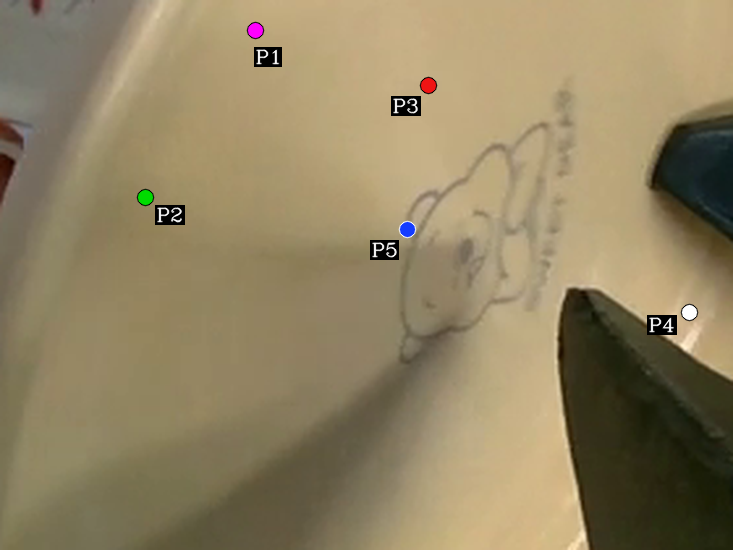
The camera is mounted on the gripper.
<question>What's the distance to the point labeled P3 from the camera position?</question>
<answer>13.8cm</answer>
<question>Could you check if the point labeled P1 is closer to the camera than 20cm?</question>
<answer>yep</answer>
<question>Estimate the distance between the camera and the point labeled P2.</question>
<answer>10.0cm</answer>
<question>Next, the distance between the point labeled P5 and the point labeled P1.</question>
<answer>4.9cm</answer>
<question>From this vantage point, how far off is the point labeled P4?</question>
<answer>22.8cm</answer>
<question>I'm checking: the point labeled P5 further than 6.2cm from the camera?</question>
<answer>yep</answer>
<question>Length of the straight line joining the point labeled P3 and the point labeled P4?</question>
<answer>11.6cm</answer>
